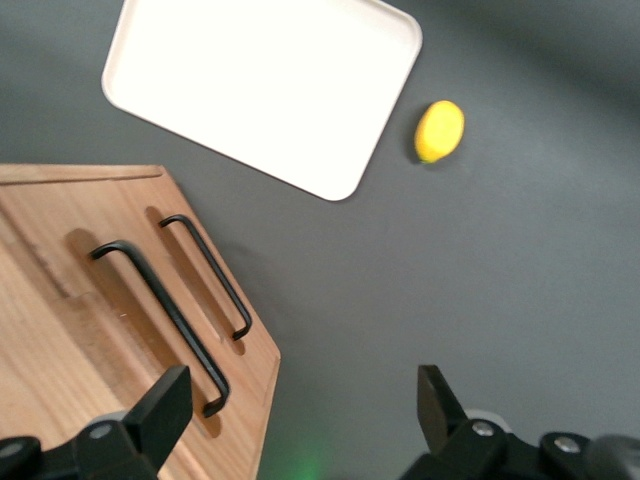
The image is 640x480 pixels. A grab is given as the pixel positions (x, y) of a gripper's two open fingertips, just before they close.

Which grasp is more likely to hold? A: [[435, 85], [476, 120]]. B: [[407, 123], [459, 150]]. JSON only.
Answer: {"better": "B", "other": "slips"}

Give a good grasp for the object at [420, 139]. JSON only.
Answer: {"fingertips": [[412, 117], [456, 149]]}

